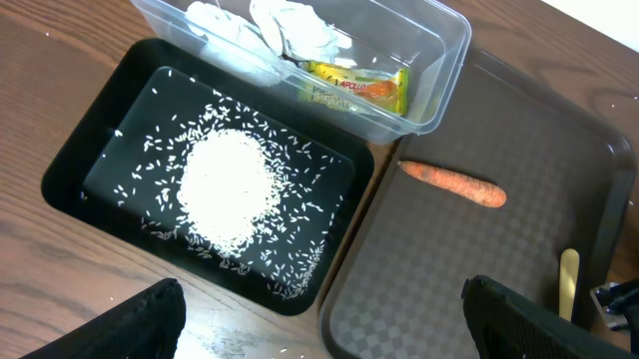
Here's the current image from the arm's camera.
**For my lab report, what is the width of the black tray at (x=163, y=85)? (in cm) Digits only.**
27.8

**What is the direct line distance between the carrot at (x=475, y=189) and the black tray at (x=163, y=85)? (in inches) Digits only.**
14.7

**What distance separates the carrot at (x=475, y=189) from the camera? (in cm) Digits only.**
38.1

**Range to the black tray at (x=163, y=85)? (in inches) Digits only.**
13.9

